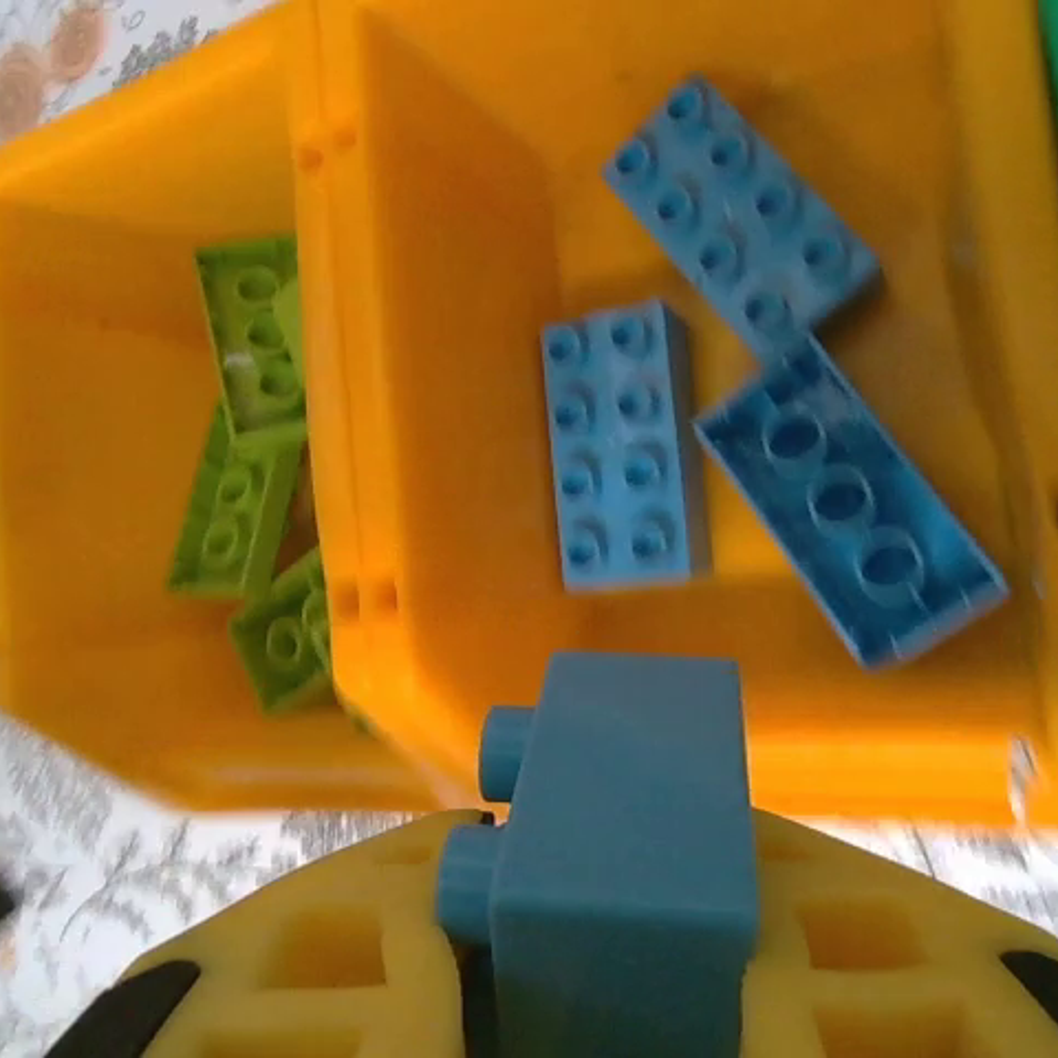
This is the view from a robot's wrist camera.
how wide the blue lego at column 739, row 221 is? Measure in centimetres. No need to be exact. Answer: 3 centimetres.
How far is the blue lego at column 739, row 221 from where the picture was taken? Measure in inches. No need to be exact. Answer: 7 inches.
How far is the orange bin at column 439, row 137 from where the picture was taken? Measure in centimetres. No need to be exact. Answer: 18 centimetres.
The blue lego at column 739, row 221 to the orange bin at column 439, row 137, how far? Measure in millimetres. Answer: 67 millimetres.
